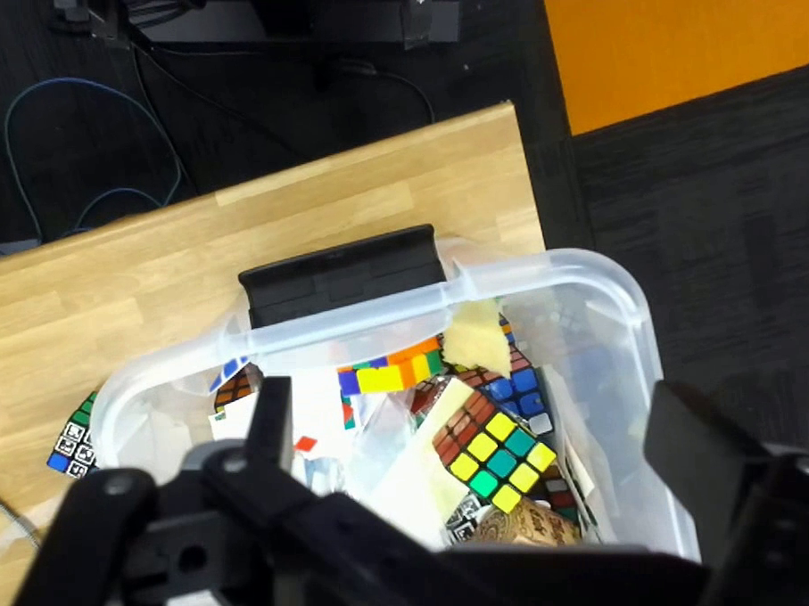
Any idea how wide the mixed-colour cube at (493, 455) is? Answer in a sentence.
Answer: I'd put it at 3 inches.
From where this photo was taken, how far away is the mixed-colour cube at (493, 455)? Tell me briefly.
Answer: 17 inches from the camera.
